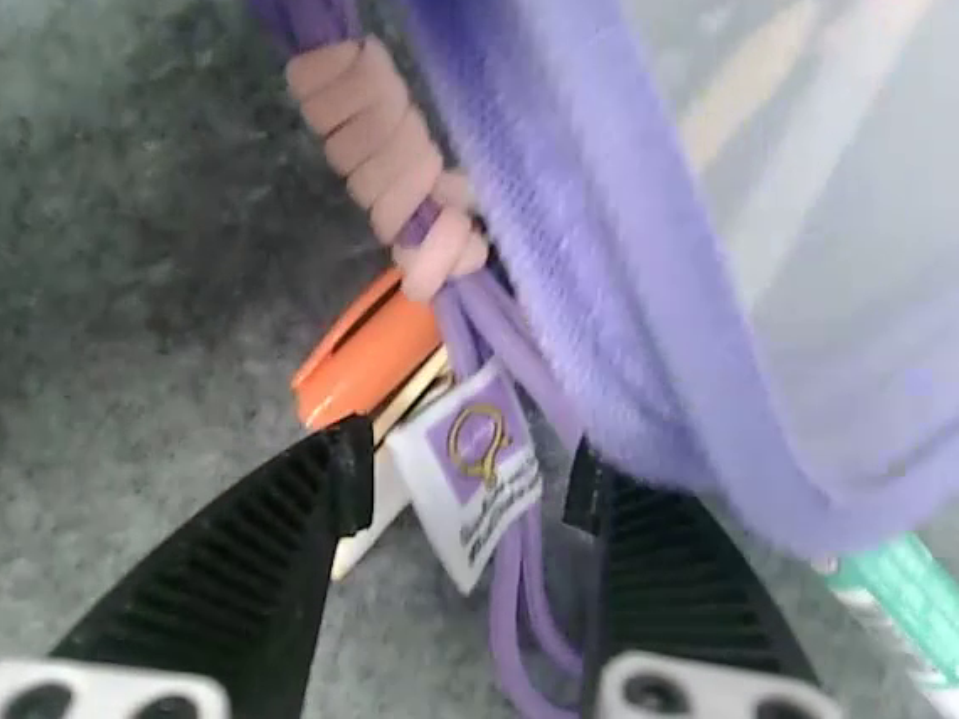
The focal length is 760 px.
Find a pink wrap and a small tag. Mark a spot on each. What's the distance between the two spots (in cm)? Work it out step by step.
Pink wrap: at (379, 138), depth ≈ 12.7 cm
Small tag: at (471, 465), depth ≈ 13.0 cm
Offset across the image ≈ 5.8 cm
Depth offset = 13.0 - 12.7 = 0.3 cm
Distance = √(offset across the image² + depth offset²) = √(5.8² + 0.3²) = 5.8 cm
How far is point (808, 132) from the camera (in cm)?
15.2
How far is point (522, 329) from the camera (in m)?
0.135
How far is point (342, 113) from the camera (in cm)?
12.7
